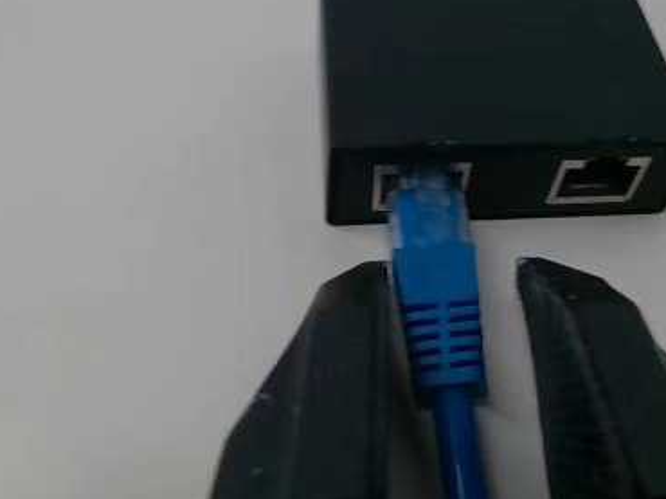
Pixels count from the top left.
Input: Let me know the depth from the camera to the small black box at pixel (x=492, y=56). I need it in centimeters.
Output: Around 12 cm.
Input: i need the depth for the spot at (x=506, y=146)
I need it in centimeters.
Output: That's 10 cm.
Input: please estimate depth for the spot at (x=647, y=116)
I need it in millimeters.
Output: The spot at (x=647, y=116) sits about 108 mm away.
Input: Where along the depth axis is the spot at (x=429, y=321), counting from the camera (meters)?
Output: Roughly 0.10 m from the viewpoint.
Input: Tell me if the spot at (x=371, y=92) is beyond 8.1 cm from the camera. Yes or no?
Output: Yes
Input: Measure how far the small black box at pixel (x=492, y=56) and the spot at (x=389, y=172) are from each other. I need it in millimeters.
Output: Estimated: 28 mm.
